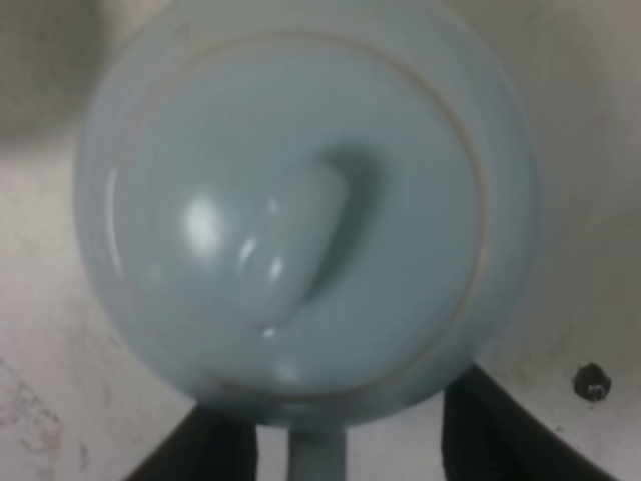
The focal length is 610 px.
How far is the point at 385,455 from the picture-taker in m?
0.166

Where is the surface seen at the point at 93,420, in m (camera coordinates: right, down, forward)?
(-0.062, 0.048, 0.167)

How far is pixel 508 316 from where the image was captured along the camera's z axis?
15.5 centimetres

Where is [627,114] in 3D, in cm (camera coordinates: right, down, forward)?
(7.1, -3.0, 14.4)

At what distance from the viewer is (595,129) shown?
14.5 centimetres

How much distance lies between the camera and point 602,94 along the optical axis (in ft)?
0.469

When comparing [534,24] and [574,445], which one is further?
[574,445]

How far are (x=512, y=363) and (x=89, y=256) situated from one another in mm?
110

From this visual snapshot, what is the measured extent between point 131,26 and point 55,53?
0.019 metres

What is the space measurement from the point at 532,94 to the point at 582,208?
0.100 feet

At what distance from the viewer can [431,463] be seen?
166mm

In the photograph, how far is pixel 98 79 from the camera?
0.477 ft

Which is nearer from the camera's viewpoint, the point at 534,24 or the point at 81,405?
the point at 534,24

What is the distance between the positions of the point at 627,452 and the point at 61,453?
0.153 metres

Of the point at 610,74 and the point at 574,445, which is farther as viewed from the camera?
the point at 574,445

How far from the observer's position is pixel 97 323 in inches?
6.31

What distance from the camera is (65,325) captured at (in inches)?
6.33

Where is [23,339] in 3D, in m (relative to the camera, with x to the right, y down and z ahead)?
(-0.079, 0.026, 0.162)

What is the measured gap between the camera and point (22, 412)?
0.548 ft

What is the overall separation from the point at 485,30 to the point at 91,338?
12.4 centimetres
